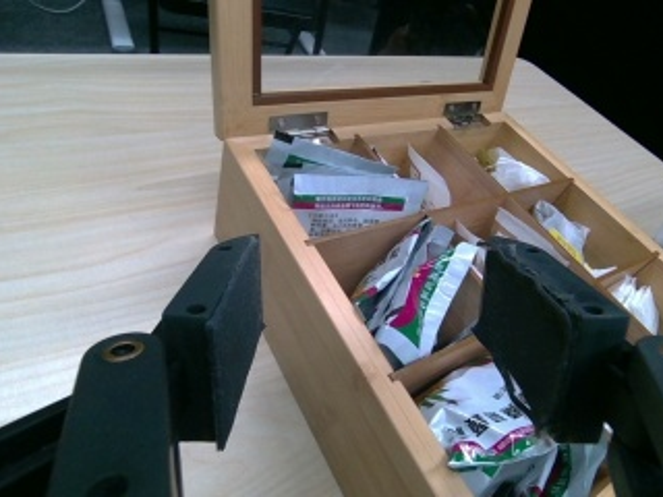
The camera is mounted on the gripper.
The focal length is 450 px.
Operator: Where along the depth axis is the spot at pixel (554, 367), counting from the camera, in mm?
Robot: 76
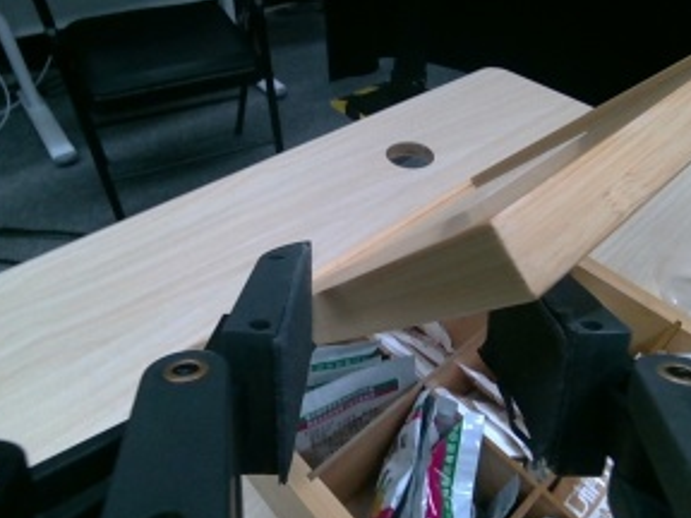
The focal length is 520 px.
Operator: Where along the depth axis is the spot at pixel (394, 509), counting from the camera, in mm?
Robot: 214
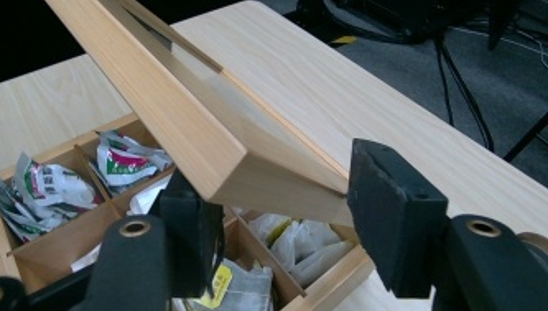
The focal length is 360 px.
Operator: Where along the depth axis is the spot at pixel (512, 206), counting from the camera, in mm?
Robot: 376
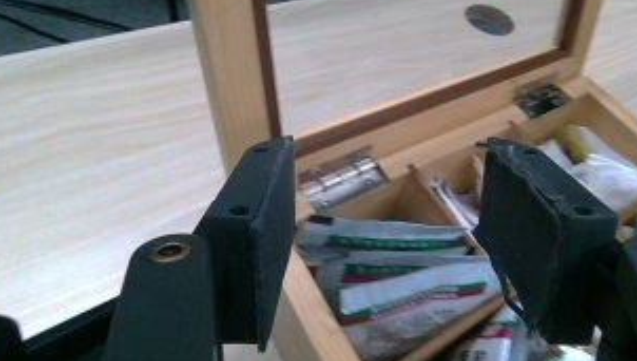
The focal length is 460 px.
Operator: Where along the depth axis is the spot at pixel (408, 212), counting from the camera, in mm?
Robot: 220
